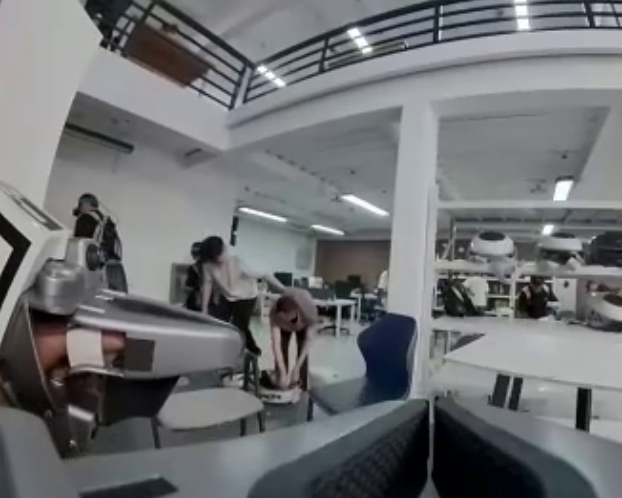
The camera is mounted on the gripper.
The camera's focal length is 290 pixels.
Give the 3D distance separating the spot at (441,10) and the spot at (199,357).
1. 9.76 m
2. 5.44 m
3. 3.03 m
3. 3.03 m
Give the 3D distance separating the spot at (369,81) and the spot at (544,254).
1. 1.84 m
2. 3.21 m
1. 1.84 m
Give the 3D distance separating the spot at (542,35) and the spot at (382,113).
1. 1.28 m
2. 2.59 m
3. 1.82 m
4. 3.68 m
1. 1.28 m
